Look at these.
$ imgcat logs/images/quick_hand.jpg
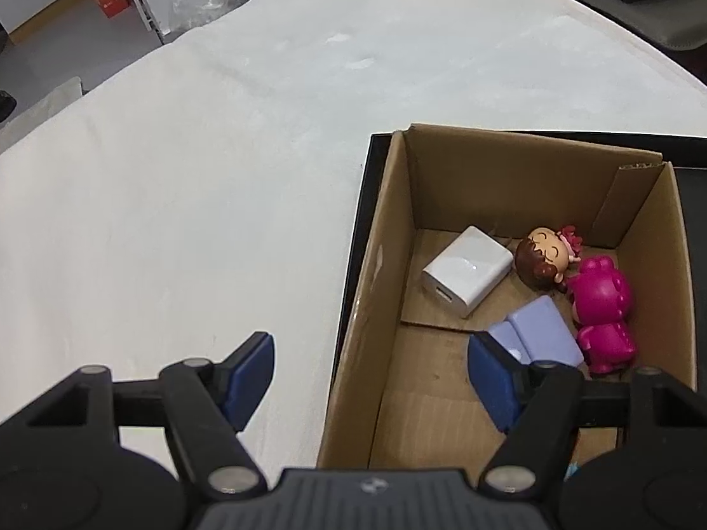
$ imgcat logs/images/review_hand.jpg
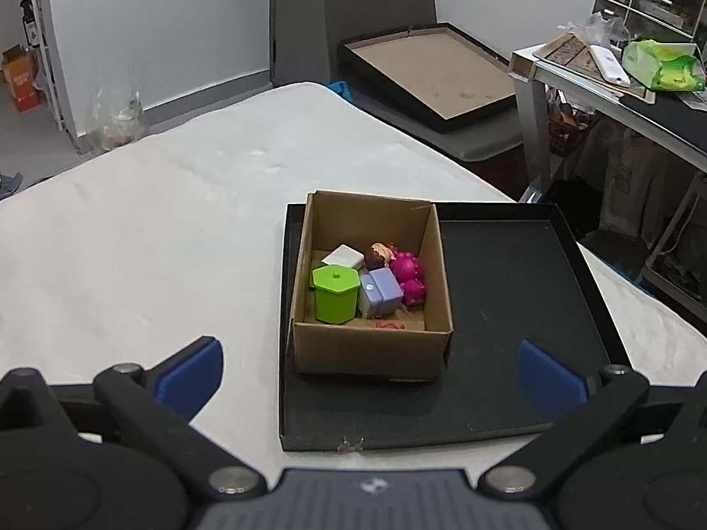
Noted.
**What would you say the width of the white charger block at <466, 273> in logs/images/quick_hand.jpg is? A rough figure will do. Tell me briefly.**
50 millimeters

